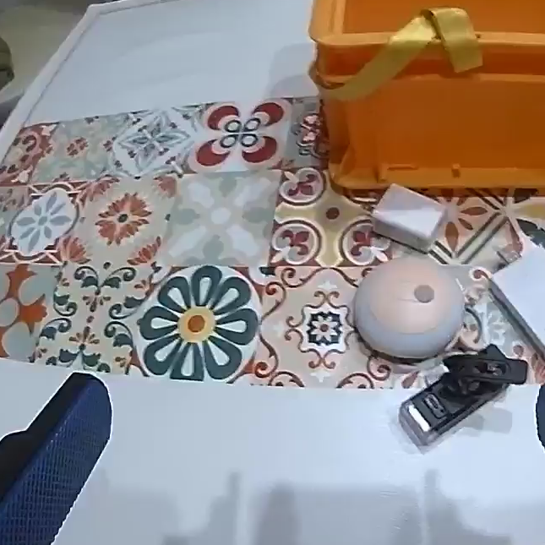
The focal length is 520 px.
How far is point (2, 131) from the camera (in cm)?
53.7
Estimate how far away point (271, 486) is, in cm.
28.7
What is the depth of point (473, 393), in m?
0.281
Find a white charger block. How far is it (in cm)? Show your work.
Pixel: (406, 218)
Edge pixels: (378, 204), (439, 230)
Apparent span = √((439 − 378)² + (230 − 204)²) = 66 px
Physical span ≈ 4.9 cm
Depth = focal length × physical span / apparent span = 520 × 4.9 / 66 = 38.6 cm
